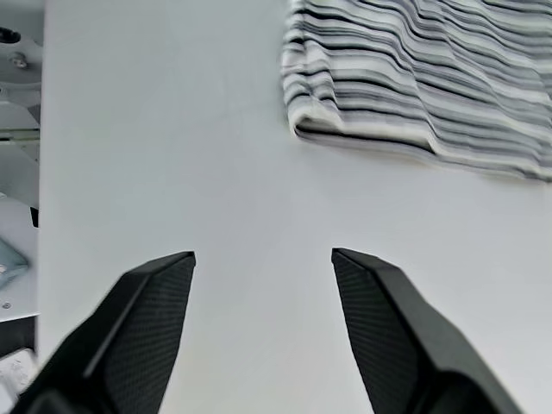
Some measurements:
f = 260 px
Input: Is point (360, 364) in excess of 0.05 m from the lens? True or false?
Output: true
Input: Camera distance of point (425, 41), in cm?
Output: 20.8 cm
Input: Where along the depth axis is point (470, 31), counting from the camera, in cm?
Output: 22.5 cm
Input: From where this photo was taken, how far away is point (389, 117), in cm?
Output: 18.6 cm
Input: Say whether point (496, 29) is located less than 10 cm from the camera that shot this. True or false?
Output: false
